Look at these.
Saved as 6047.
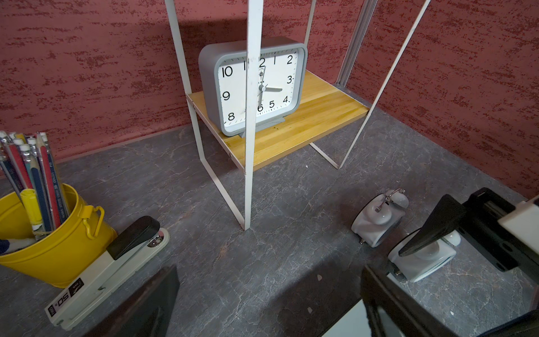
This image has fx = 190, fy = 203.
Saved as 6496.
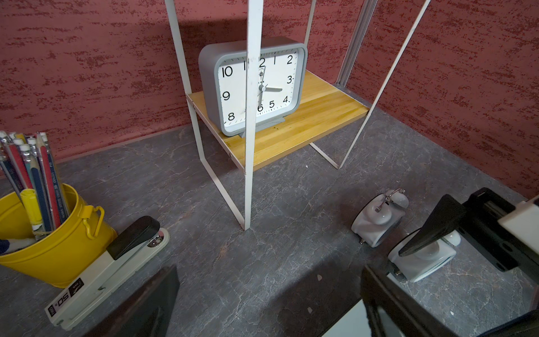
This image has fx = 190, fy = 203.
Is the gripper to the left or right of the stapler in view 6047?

right

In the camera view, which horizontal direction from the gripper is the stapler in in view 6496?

left

